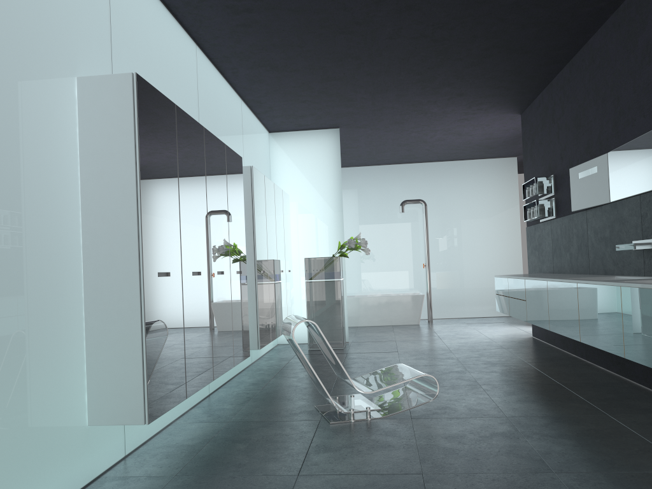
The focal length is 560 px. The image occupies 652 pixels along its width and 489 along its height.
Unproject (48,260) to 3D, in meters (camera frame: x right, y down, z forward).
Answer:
(-1.58, 0.02, 3.21)

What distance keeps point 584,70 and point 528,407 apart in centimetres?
412

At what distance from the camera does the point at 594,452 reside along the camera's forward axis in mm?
3704

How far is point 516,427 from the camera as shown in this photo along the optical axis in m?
4.34

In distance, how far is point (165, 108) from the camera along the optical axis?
159 inches

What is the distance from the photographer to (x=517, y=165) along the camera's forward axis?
43.9 ft

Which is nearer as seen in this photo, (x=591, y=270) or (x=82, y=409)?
(x=82, y=409)

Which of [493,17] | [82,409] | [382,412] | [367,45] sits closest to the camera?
[82,409]

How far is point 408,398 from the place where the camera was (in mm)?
5080

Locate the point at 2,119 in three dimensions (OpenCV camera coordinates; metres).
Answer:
(-1.64, -0.70, 2.87)

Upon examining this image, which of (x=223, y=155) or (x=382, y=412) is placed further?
(x=223, y=155)

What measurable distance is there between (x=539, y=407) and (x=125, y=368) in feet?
11.4

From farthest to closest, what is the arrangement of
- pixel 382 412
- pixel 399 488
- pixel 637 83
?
1. pixel 637 83
2. pixel 382 412
3. pixel 399 488

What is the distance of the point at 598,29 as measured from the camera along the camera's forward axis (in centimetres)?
621

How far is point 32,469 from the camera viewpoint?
2.98 meters

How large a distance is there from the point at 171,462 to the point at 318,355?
473 cm

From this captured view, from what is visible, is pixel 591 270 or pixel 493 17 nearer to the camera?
pixel 493 17

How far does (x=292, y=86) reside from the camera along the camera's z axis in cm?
768

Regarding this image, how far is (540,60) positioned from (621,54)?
152 centimetres

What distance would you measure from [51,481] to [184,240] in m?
1.86

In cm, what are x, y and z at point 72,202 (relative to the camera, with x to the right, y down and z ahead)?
(-157, -34, 349)

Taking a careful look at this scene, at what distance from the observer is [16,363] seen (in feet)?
9.50

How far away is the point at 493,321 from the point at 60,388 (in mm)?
10434
